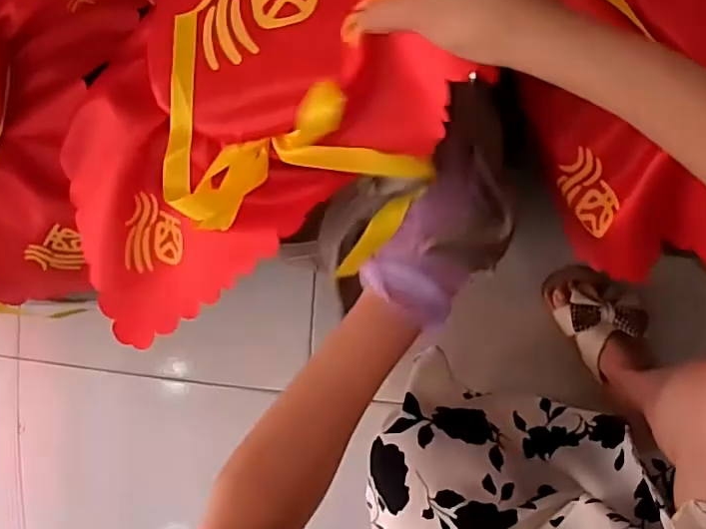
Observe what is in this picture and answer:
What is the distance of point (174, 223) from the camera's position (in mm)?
485

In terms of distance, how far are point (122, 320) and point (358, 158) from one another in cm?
24.0

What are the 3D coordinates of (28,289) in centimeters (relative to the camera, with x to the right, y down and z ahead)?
(-32.4, 1.7, 55.0)

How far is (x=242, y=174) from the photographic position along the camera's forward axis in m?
0.426

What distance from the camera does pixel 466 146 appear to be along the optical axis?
0.427m

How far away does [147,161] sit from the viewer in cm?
47.3

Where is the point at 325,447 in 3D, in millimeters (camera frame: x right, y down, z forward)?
(-19, 121, 393)

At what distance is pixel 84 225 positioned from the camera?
48.0cm

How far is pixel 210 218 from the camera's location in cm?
42.0

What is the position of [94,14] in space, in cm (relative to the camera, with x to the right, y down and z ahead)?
(-25.7, -25.2, 53.5)

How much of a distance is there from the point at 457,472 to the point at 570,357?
1.129 ft

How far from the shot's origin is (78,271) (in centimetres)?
55.5

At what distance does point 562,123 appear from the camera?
16.24 inches

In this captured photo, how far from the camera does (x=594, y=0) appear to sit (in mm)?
353
